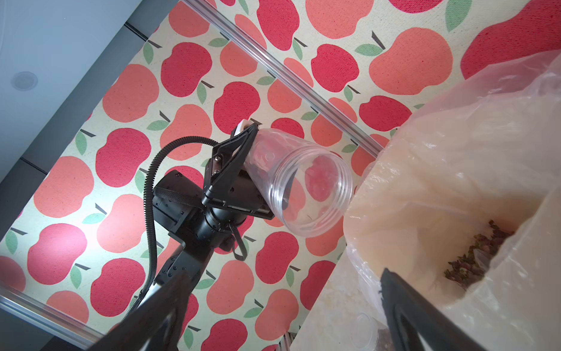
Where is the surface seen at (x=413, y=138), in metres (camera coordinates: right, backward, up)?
(0.190, -0.282, 0.049)

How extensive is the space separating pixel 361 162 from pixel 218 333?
31.26 inches

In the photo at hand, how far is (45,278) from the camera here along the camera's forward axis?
0.657 m

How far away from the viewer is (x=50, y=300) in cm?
66.3

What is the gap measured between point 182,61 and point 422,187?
30.15 inches

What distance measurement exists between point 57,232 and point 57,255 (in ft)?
0.229

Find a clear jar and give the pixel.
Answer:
(305,190)

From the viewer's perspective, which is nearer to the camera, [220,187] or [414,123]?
[220,187]

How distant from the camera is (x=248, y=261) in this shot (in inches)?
29.03

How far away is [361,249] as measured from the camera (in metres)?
0.247

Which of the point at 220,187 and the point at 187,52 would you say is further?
the point at 187,52

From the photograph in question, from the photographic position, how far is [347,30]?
450 millimetres

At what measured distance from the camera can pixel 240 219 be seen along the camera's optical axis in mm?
251

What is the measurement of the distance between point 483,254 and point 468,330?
271 mm

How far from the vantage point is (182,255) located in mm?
264

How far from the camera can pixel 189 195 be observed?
26.5cm

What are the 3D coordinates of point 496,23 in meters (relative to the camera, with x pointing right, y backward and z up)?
(0.326, -0.291, 0.214)

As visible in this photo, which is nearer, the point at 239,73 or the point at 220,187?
the point at 220,187
